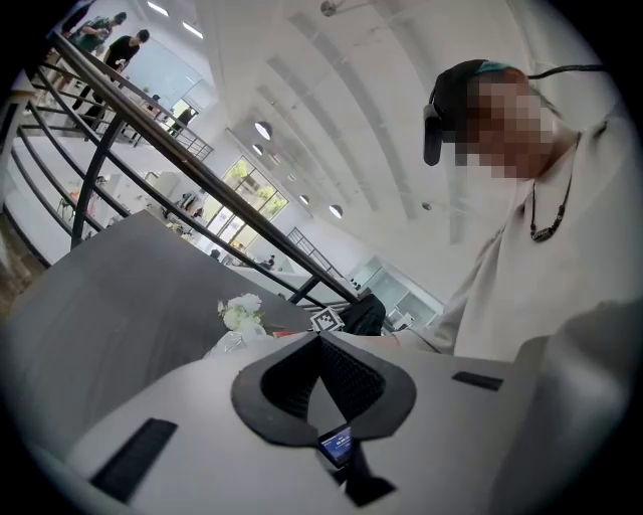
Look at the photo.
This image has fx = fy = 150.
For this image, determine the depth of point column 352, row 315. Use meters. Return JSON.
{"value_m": 0.88}
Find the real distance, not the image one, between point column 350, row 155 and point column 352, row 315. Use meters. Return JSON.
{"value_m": 3.05}
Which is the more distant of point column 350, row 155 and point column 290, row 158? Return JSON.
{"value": "point column 290, row 158"}
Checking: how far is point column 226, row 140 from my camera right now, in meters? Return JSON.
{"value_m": 3.40}
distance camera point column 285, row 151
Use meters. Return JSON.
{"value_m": 3.99}
